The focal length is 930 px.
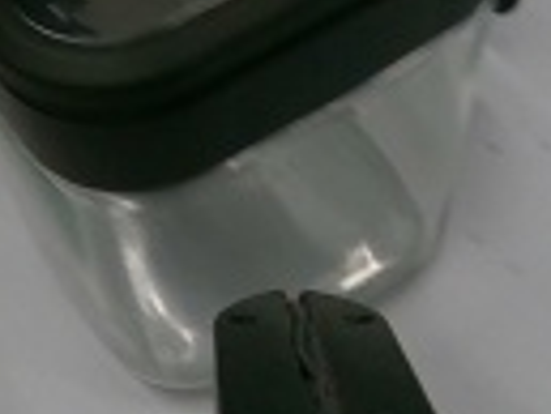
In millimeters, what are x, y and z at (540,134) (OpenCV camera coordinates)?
(56, -15, 204)

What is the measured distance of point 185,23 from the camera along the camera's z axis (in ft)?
0.338

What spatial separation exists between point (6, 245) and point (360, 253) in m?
0.074

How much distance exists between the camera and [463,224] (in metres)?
0.192

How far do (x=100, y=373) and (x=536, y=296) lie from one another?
0.085m

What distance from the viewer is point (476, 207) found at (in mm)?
195

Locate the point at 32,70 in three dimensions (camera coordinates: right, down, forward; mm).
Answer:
(-27, -15, 102)

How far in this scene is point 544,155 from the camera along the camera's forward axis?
0.202 m

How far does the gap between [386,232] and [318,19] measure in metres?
0.089

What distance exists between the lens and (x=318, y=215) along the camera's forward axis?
0.188 m

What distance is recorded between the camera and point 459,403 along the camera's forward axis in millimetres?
170

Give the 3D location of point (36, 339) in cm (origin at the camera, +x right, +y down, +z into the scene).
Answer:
(-4.8, 2.6, 18.0)

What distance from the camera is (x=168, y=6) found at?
0.106 m

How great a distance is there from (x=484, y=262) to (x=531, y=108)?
0.135 ft

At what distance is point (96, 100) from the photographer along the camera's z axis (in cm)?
10.2

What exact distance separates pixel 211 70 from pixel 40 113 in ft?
0.065

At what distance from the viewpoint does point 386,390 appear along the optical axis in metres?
0.081
